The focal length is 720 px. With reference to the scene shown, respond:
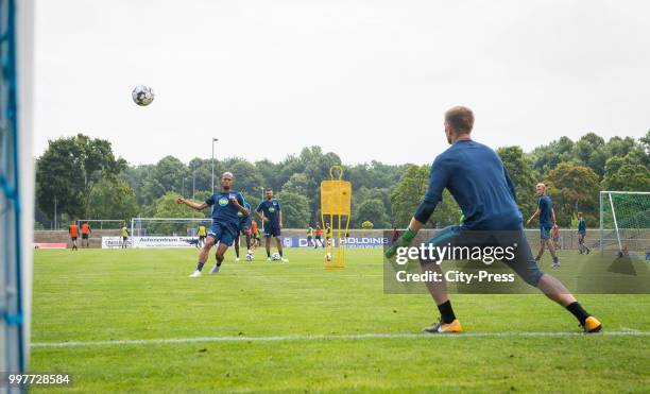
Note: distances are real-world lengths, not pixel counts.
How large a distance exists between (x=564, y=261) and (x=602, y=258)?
3425 millimetres

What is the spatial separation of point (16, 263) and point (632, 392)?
11.5ft

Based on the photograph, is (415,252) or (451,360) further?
(415,252)

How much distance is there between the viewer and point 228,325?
24.3ft

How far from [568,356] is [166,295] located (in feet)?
23.0

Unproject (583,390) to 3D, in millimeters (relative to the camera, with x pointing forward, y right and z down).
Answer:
(4320, 1554, 1161)

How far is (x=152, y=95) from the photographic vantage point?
20.6m

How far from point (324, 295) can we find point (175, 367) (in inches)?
240

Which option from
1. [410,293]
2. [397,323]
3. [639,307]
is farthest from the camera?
[410,293]

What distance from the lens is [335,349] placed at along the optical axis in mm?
5809

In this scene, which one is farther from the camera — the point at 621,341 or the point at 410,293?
the point at 410,293

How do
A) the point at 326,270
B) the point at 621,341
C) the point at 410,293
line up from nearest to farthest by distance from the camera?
1. the point at 621,341
2. the point at 410,293
3. the point at 326,270

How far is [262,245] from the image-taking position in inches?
2287

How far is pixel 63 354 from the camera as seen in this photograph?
5.70m

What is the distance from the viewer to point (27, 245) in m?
2.58

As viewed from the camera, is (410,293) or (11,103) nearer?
(11,103)

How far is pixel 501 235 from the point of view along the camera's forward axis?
650 cm

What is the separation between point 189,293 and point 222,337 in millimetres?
4944

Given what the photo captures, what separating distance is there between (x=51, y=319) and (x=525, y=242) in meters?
5.26

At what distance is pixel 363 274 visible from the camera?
664 inches

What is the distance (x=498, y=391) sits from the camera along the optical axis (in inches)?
169

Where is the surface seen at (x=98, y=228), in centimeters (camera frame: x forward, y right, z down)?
(7369, -2324, 327)

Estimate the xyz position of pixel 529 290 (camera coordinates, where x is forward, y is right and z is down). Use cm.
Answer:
(1205, 343, 157)
